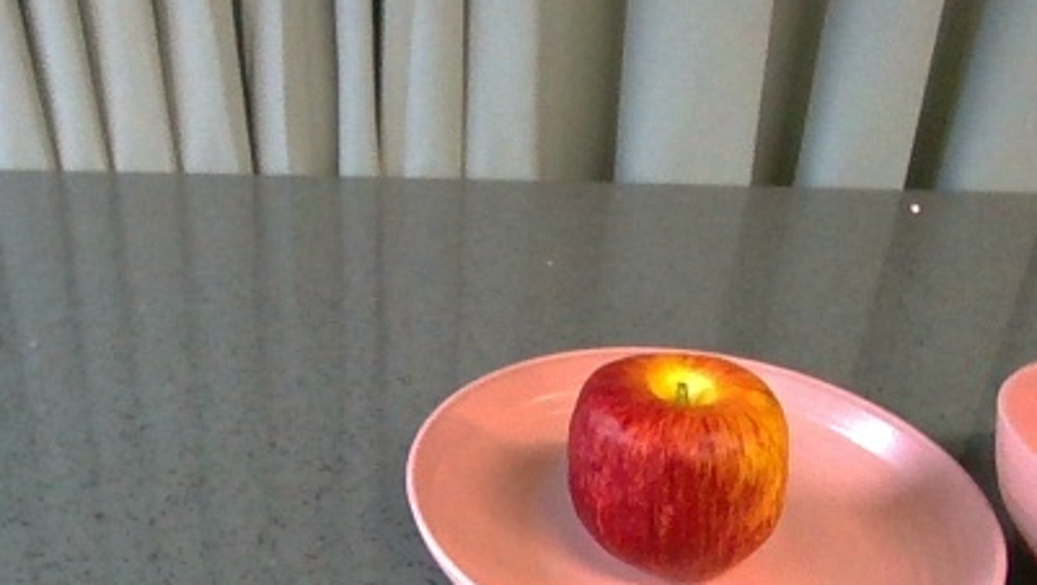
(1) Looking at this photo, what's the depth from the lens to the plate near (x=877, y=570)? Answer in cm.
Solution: 34.3 centimetres.
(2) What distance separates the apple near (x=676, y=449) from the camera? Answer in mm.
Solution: 302 millimetres.
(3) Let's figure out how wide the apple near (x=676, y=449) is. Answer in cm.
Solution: 6.7 centimetres.
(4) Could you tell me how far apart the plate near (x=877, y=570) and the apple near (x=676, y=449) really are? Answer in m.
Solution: 0.098 metres.
